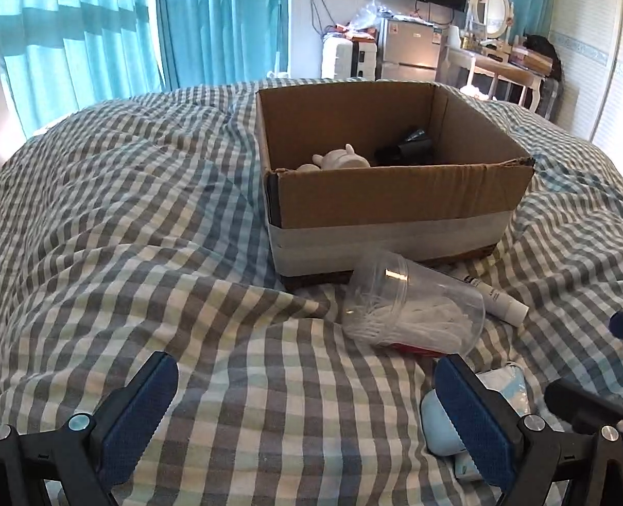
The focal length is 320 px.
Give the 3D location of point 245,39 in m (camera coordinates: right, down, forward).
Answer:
(-0.467, -1.550, 1.884)

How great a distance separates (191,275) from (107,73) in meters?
1.53

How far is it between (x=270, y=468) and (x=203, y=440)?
0.03 metres

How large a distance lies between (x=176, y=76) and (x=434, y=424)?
8.190 ft

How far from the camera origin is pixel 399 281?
191mm

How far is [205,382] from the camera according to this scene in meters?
0.14

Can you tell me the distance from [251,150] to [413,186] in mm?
260

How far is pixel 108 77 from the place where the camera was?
1101 millimetres

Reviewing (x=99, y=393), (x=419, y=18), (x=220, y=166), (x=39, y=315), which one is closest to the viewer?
(x=99, y=393)

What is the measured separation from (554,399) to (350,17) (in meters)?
2.41

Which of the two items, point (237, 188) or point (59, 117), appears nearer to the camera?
point (237, 188)

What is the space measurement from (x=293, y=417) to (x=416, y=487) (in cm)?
8.1

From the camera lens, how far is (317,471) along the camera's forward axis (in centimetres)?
10.8

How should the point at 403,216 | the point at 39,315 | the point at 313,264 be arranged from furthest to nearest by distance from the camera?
the point at 313,264 → the point at 403,216 → the point at 39,315

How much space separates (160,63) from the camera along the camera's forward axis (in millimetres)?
1772

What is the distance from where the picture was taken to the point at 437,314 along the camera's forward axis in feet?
0.65

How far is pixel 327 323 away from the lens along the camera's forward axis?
0.21m

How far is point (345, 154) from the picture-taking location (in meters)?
0.33

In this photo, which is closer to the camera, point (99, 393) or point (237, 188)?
point (99, 393)

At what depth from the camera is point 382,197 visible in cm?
20.1

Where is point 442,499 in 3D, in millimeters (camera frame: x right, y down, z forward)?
(72, 131, 121)

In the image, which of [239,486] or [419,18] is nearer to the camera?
[239,486]

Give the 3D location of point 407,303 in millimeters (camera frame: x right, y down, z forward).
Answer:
(63, 33, 199)
